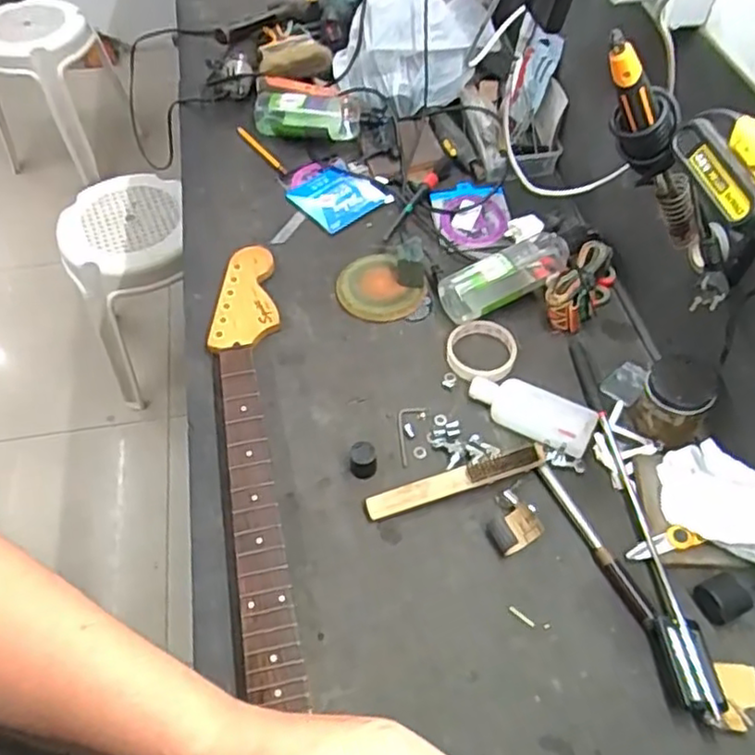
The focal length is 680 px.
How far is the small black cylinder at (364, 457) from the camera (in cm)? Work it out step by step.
Edge pixels: (362, 440), (362, 479)
Physical size ≈ 4.2 cm
Size in the image = 479 − 440 = 39 px
Distance = focal length × physical size / size in the image = 680 × 4.2 / 39 = 73.2 cm
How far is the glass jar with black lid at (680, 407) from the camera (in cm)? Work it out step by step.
Edge pixels: (707, 362), (664, 448)
Physical size ≈ 10.6 cm
Size in the image = √((707 − 664)² + (448 − 362)²) = 96 px
Distance = focal length × physical size / size in the image = 680 × 10.6 / 96 = 75.1 cm
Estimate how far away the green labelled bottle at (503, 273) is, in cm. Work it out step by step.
Edge pixels: (442, 307), (567, 244)
Physical size ≈ 18.3 cm
Size in the image = √((567 − 442)² + (307 − 244)²) = 140 px
Distance = focal length × physical size / size in the image = 680 × 18.3 / 140 = 88.9 cm
